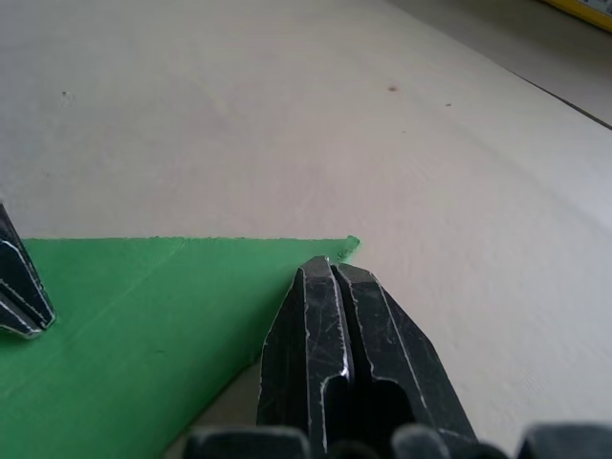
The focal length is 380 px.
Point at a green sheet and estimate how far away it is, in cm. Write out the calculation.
Position in the image: (164, 316)
Endpoints: (178, 238), (179, 432)
Apparent size = √((179 - 178)² + (432 - 238)²) = 194 px
True size ≈ 4.9 cm
Depth = focal length × true size / apparent size = 380 × 4.9 / 194 = 9.6 cm
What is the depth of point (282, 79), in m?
0.151
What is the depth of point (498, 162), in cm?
13.3
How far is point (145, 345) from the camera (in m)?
0.089
